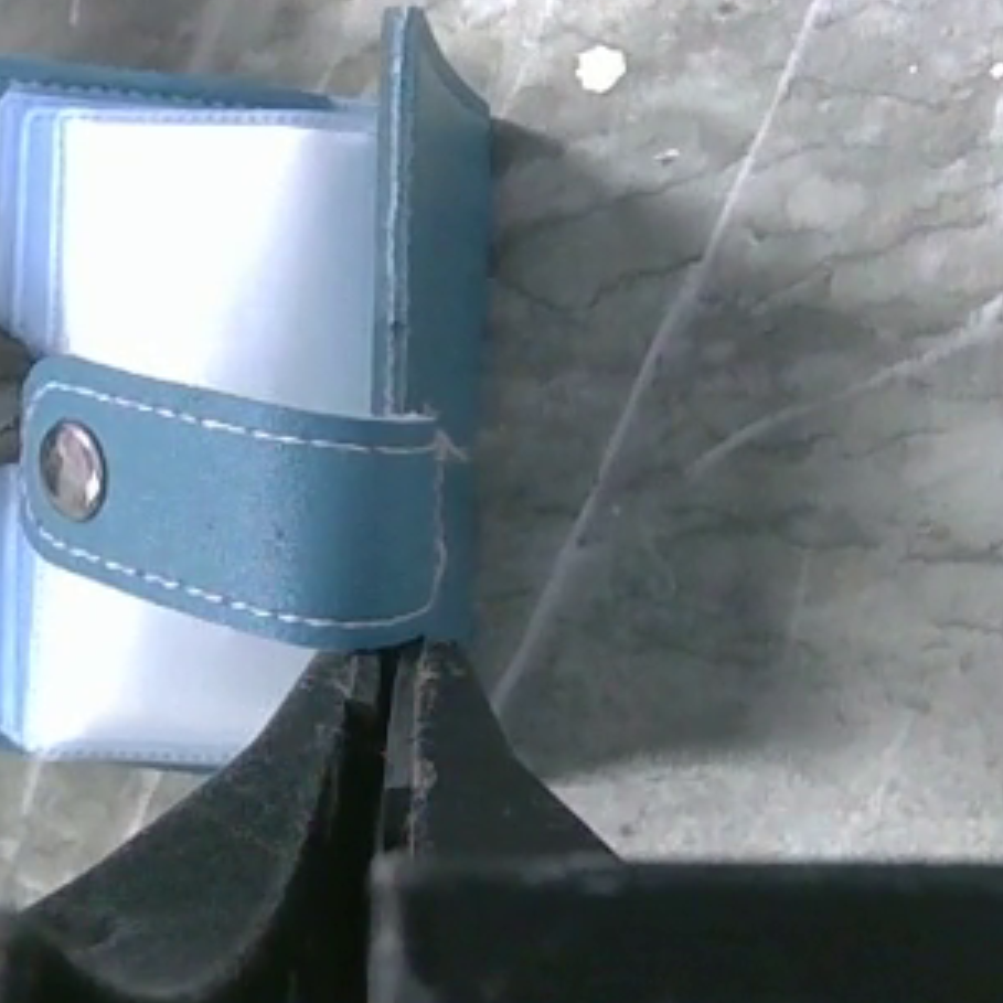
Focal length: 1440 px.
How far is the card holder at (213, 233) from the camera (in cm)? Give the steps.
Physical size ~ 9.5 cm
Edges: (177, 762), (213, 81)
Size in the image = sqrt((213 - 177)**2 + (762 - 81)**2) = 682 px
Depth = focal length * physical size / size in the image = 1440 * 9.5 / 682 = 20.1 cm
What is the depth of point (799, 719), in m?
0.188
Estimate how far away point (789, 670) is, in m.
0.189
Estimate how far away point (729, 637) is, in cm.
19.3
